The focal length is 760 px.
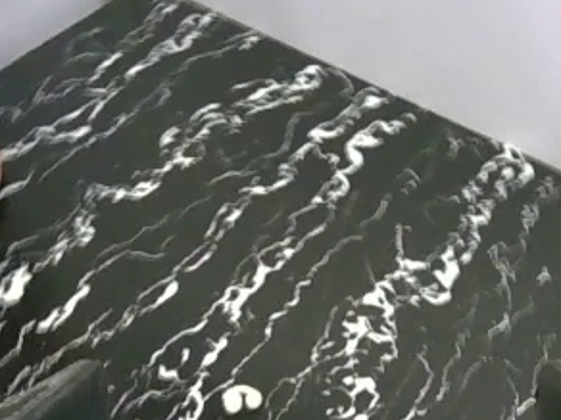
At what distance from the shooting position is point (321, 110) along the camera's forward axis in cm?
79.3

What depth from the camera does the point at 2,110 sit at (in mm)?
796

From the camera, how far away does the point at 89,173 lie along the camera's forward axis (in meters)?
0.731

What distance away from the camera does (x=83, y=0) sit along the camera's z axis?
94.6 cm

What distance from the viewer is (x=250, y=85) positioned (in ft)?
2.693

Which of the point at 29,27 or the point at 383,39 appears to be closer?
the point at 383,39

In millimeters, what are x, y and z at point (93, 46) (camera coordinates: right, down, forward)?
(-207, -180, 869)

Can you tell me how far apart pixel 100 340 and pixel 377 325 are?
0.730 feet

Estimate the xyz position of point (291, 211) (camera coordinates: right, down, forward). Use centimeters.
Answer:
(1.0, 0.3, 69.5)

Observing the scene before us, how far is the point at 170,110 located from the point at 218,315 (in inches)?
10.45

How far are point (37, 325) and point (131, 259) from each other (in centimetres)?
9.5

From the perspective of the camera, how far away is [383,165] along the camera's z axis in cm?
73.5

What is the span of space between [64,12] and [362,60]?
1.211 feet

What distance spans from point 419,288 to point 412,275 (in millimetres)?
15

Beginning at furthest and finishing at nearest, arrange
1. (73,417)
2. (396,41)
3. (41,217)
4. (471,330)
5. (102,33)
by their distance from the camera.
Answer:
(102,33) > (396,41) > (41,217) > (471,330) > (73,417)

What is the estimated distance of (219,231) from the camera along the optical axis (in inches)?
26.73

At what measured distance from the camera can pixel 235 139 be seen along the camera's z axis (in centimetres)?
76.3

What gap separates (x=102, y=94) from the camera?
0.811m

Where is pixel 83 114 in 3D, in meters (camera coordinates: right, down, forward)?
(-0.199, -0.096, 0.791)

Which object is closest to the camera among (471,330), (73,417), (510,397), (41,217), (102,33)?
(73,417)

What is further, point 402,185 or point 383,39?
point 383,39

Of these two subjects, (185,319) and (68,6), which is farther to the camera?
(68,6)

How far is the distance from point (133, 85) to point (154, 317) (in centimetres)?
30.6
